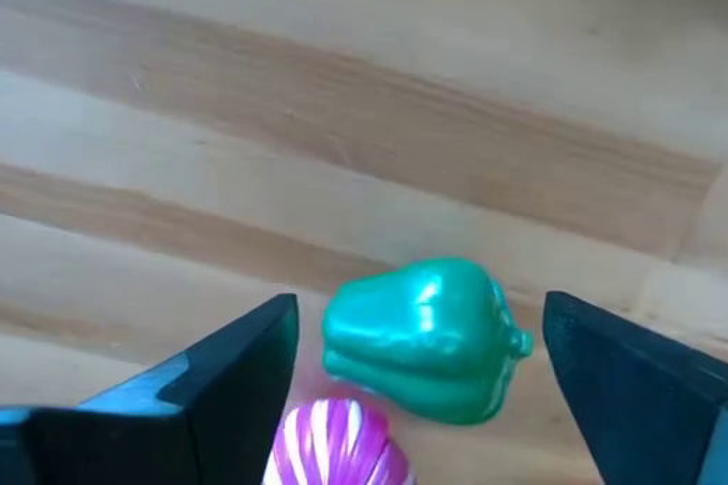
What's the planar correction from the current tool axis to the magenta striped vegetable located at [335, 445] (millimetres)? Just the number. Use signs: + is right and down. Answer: [-23, 47]
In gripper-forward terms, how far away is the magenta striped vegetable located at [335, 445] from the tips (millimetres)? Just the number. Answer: 6
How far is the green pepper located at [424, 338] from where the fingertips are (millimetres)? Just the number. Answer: 7
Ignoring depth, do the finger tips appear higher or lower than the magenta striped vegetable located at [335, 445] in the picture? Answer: higher
